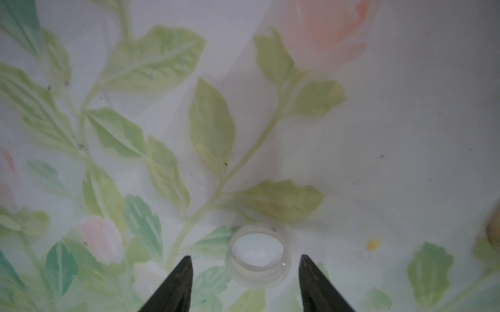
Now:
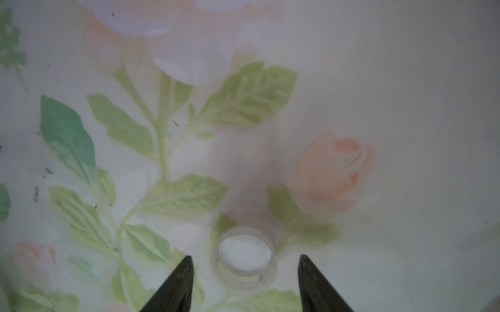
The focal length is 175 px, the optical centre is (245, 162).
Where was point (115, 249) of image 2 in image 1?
[80, 145]
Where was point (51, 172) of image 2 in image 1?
out of view
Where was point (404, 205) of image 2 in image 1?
[429, 42]
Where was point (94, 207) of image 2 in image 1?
[48, 88]
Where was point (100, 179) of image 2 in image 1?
[48, 46]
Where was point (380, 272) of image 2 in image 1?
[396, 145]
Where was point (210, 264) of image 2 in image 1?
[193, 153]
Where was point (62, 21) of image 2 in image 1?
out of view
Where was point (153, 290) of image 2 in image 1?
[130, 196]
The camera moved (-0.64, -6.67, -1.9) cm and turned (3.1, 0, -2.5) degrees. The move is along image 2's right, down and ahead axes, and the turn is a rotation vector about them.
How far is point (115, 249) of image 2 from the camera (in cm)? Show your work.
Match in image 1: (80, 145)
Lens distortion: small, but non-square pixels can throw off triangulation
Estimated depth ≈ 12.6 cm
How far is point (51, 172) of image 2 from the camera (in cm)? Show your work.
Match in image 1: out of view, so can't triangulate
Estimated depth ≈ 11.6 cm
